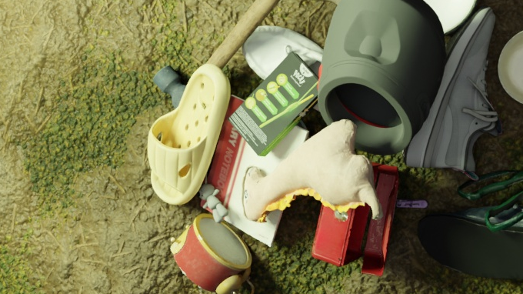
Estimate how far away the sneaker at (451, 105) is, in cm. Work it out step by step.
Opposite edges: (489, 7), (418, 167)
True size across the line of sight: about 26.2 cm
Apparent size = sqrt((489 - 418)^2 + (167 - 7)^2) = 175 px
Focal length: about 710 px
Distance = focal length * true size / apparent size = 710 * 26.2 / 175 = 106.3 cm
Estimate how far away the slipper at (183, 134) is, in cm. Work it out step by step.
Opposite edges: (209, 62), (163, 201)
True size across the line of sight: about 23.4 cm
Apparent size = sqrt((209 - 163)^2 + (201 - 62)^2) = 146 px
Distance = focal length * true size / apparent size = 710 * 23.4 / 146 = 113.8 cm
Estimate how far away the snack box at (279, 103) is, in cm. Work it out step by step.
Opposite edges: (311, 70), (245, 140)
True size across the line of sight: about 14.8 cm
Apparent size = sqrt((311 - 245)^2 + (140 - 70)^2) = 96 px
Distance = focal length * true size / apparent size = 710 * 14.8 / 96 = 109.5 cm
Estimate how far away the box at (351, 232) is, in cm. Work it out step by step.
Opposite edges: (383, 164), (363, 273)
True size across the line of sight: about 17.0 cm
Apparent size = sqrt((383 - 363)^2 + (273 - 164)^2) = 111 px
Distance = focal length * true size / apparent size = 710 * 17.0 / 111 = 108.7 cm
